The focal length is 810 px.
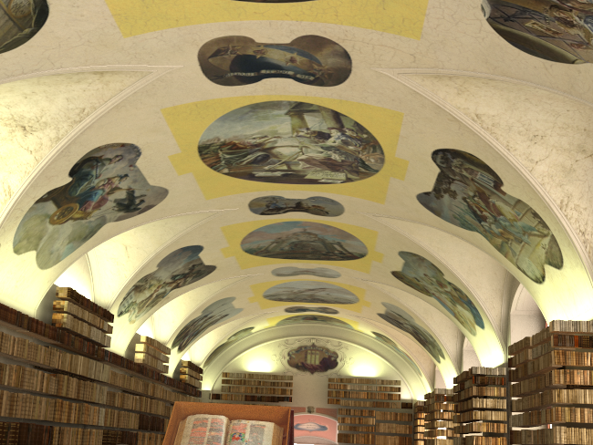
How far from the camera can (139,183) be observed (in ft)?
55.7

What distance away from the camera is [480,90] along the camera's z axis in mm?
12613

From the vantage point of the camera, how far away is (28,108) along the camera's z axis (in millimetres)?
13337

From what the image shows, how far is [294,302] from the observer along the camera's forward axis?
111 ft

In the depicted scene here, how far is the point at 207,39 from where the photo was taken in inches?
480

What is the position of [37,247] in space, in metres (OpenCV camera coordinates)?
(-5.26, 0.51, 16.27)

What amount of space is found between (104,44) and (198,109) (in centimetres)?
301

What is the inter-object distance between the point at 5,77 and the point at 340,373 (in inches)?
1160

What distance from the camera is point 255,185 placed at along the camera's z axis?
1889 centimetres

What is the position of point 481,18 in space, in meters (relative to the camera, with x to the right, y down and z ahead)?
(2.33, -2.57, 10.45)

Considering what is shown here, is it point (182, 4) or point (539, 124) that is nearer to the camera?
point (182, 4)

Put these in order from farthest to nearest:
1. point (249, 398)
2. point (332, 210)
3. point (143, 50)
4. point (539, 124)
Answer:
point (249, 398) → point (332, 210) → point (539, 124) → point (143, 50)

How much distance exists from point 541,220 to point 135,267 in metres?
11.4

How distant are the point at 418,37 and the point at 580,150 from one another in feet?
12.1

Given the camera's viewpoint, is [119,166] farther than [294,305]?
No

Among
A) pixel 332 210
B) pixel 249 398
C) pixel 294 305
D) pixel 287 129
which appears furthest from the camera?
pixel 249 398

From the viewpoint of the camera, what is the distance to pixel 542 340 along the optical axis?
1459cm

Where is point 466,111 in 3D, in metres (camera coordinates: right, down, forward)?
(2.71, -1.76, 13.13)

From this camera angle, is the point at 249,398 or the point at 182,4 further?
the point at 249,398

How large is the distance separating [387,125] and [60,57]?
5.89 metres

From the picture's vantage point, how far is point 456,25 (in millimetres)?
10846

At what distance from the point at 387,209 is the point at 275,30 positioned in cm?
814

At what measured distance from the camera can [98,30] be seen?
11385 millimetres
